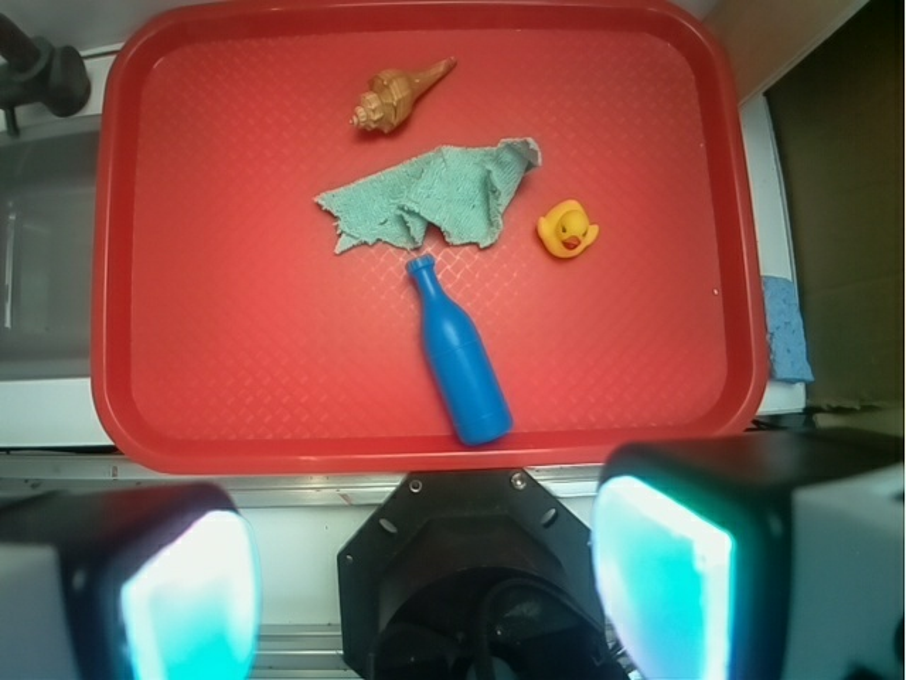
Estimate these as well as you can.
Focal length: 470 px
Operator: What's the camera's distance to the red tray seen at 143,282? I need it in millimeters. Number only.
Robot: 281
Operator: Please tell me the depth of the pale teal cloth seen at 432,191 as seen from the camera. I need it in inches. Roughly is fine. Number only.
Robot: 11
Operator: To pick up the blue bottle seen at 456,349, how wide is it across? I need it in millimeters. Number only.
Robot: 31
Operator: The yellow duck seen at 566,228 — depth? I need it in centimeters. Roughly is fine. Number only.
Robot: 26
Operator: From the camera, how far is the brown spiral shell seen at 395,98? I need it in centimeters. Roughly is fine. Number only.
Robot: 26
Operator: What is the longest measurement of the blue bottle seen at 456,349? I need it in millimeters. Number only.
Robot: 109
